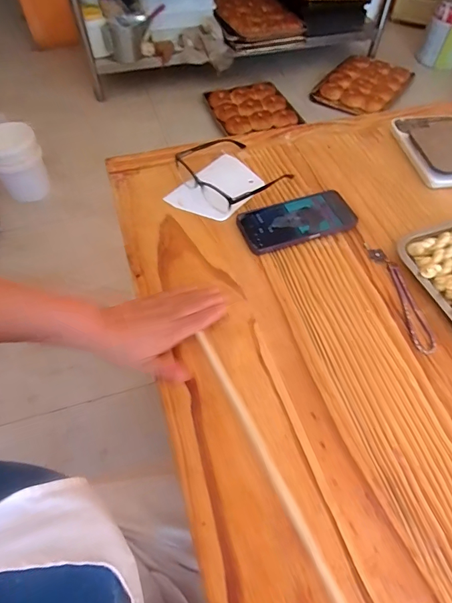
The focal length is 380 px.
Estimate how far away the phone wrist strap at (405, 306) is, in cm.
47.6
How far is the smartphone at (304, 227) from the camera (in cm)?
54.3
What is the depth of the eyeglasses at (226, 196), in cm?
59.4
